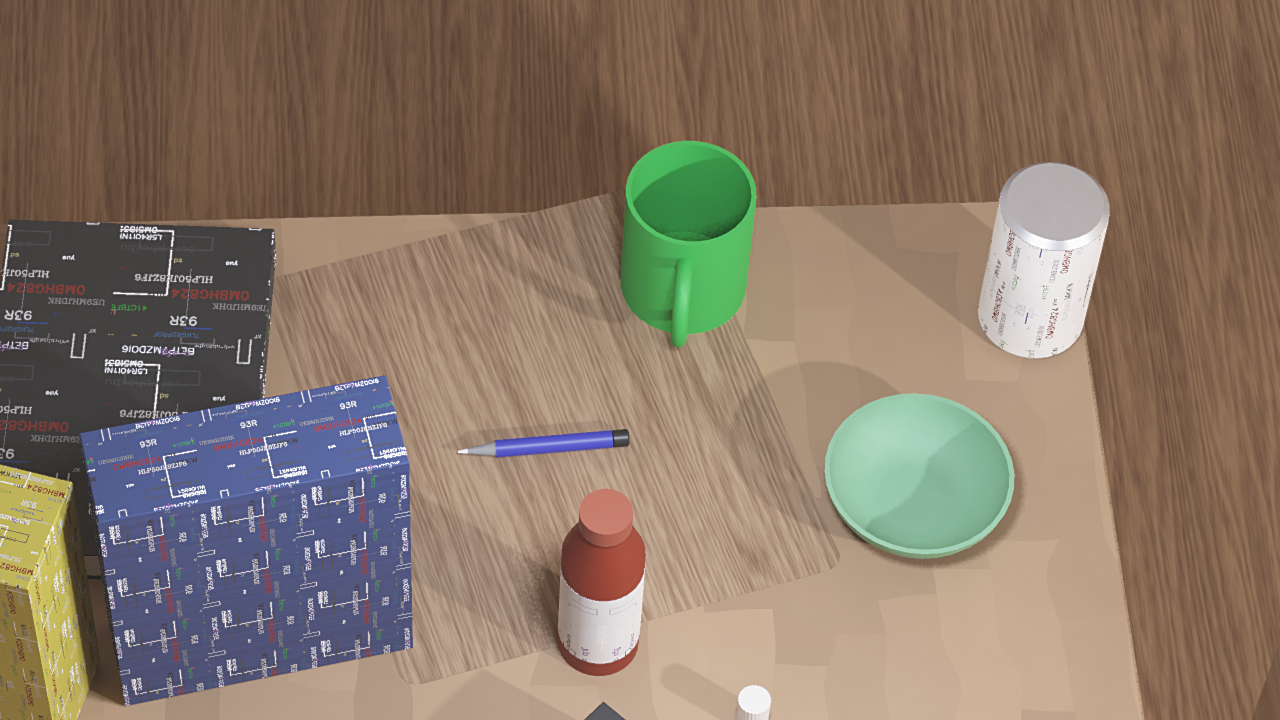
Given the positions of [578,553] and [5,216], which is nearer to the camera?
[578,553]

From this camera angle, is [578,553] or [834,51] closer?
[578,553]

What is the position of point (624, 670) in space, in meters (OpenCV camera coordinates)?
(-0.009, 0.181, 2.182)

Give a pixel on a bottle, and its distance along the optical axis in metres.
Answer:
(601, 586), 2.096 metres

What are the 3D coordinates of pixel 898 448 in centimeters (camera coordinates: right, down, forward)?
(15.7, 5.4, 226.9)

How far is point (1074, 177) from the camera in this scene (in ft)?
7.368

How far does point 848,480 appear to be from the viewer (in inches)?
88.57

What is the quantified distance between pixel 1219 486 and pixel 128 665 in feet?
4.963

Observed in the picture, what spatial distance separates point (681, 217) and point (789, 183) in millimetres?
1229

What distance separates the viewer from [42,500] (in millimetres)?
2005

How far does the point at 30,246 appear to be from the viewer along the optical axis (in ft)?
7.555

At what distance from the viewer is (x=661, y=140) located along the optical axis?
3589 millimetres

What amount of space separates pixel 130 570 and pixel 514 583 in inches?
10.60

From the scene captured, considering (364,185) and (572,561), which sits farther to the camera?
(364,185)

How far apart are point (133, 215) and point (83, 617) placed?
1.442 metres

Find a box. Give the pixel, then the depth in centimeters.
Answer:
[253, 538], 204.1 centimeters

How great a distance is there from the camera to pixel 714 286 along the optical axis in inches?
89.84

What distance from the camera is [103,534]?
2.000 m

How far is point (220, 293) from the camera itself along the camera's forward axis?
90.10 inches
